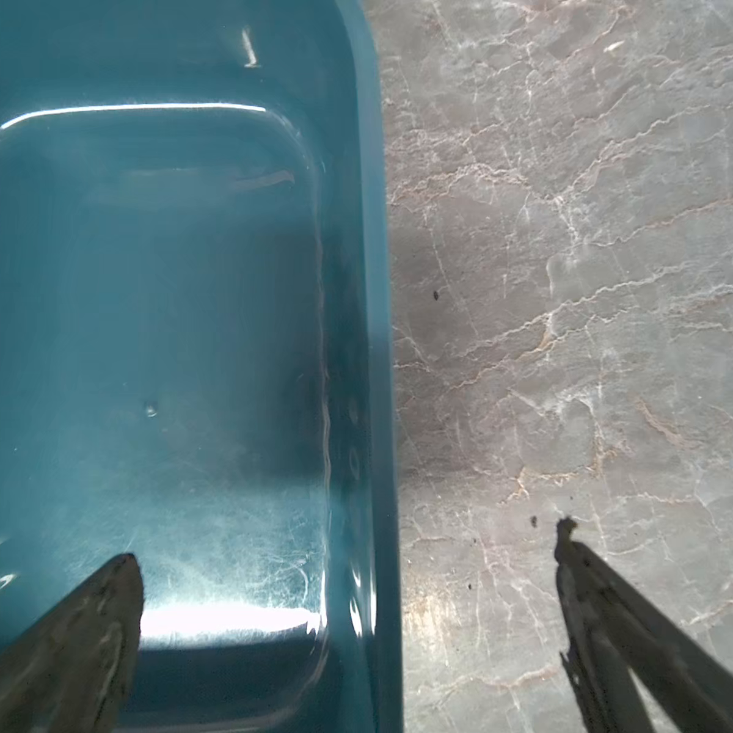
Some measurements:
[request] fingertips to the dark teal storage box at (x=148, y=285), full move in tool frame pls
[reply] left by 3.0 inches, up by 1.6 inches and forward by 3.5 inches
